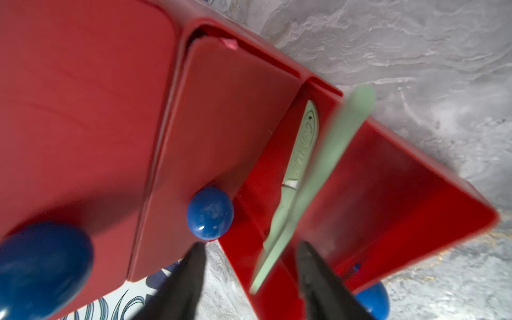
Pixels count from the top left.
Input: How far does the round blue knob at [210, 206] sit to either side of the jaws?
[A] left by 2.5 cm
[B] right by 2.5 cm
Output: A
Input: Find how much the round blue knob at [210, 206] is above or below the end effector axis, per the wrist camera. Use cm.
Output: Up by 1.3 cm.
